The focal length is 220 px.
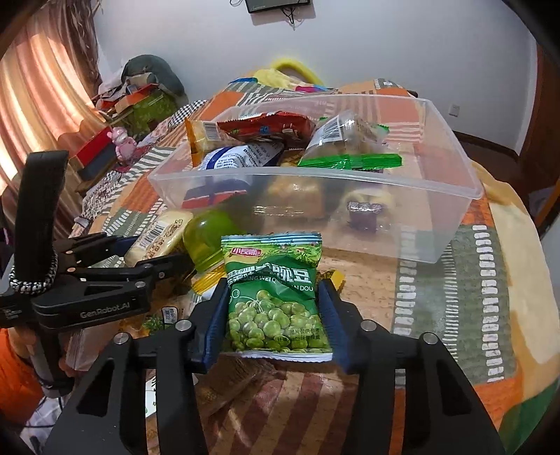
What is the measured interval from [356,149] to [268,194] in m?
0.074

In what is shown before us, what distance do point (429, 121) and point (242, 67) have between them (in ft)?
4.963

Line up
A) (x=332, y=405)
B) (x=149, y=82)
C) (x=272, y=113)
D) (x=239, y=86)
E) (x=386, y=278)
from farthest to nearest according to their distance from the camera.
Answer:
(x=149, y=82)
(x=239, y=86)
(x=272, y=113)
(x=386, y=278)
(x=332, y=405)

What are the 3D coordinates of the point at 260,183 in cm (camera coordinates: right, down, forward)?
(-0.8, -2.9, 12.7)

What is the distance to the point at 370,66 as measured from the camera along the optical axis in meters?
0.974

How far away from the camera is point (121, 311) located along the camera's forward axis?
0.093 metres

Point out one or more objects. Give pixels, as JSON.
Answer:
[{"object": "clear rectangular plastic bin", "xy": [455, 196]}]

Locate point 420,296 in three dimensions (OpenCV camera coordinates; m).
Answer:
(0.094, 0.041, 0.112)

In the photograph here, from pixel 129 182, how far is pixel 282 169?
1.568 feet

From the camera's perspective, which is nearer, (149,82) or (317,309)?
(317,309)

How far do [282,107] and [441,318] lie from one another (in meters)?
0.253

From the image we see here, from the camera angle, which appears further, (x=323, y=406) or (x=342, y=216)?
(x=342, y=216)

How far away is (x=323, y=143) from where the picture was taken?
0.144 metres

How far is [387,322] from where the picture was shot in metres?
0.109

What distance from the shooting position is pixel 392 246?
4.98 inches

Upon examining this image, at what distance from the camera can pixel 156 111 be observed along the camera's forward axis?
4.108 feet

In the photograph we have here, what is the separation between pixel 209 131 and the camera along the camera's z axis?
0.199 meters

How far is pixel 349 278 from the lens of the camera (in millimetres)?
136
